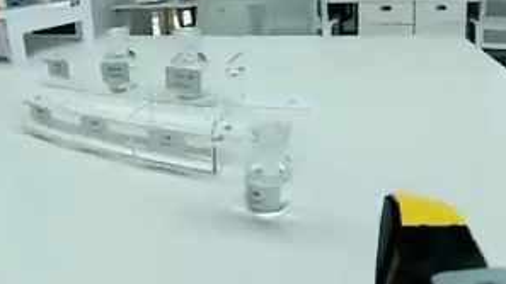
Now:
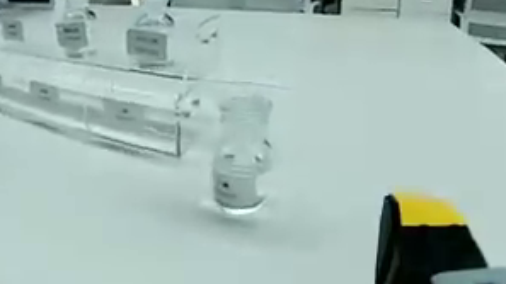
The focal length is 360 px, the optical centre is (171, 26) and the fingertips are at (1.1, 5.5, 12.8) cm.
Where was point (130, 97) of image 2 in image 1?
[171, 126]
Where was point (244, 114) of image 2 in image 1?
[270, 135]
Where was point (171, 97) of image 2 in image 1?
[207, 124]
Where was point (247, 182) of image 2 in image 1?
[274, 191]
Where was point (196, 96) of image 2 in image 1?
[228, 122]
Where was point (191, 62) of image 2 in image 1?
[223, 92]
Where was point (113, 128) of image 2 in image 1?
[157, 152]
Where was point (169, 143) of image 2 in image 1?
[207, 163]
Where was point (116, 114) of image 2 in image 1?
[160, 141]
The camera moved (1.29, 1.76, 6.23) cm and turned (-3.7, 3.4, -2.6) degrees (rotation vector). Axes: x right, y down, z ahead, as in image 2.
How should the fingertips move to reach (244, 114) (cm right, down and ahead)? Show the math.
In image 1: (270, 135)
Lens distortion: small
Without the rotation = (270, 135) rotated by (3.7, -3.4, 2.6) degrees = (242, 112)
Shift in x = 242 - 244 = -2 px, too small to triangulate
Estimated depth: about 23.6 cm
Right of the camera: about 5.0 cm
Down from the camera: about 6.0 cm
From the fingertips = (right, down, depth) - fingertips = (5.0, 6.0, 23.6) - (1.1, 5.5, 12.8) = (3.9, 0.5, 10.8) cm
If I closed now, would that point be between the fingertips? no
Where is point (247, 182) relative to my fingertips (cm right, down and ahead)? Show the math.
In image 1: (274, 191)
Lens distortion: too large to triangulate
Estimated depth: about 24.0 cm
Right of the camera: about 5.6 cm
Down from the camera: about 11.4 cm
From the fingertips = (right, down, depth) - fingertips = (5.6, 11.4, 24.0) - (1.1, 5.5, 12.8) = (4.5, 5.9, 11.2) cm
If I closed now, would that point be between the fingertips? no
